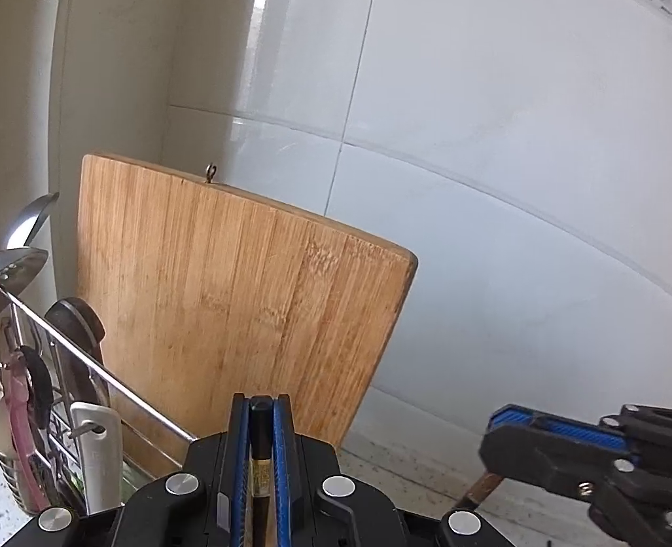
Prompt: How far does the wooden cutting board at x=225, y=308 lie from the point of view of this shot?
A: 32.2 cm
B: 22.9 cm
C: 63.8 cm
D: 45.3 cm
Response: B

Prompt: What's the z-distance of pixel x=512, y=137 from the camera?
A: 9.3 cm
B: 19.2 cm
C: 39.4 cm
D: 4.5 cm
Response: C

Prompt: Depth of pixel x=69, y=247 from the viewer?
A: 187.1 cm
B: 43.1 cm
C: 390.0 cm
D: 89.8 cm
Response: B

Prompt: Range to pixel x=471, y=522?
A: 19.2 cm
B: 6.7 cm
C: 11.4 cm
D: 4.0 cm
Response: B

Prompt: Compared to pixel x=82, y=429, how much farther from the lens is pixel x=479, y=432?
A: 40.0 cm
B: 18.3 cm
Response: A

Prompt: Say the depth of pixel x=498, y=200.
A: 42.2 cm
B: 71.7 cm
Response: A

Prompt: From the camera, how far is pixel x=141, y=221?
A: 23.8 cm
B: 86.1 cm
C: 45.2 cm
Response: A

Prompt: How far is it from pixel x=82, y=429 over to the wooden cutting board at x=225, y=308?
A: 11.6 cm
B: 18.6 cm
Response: A

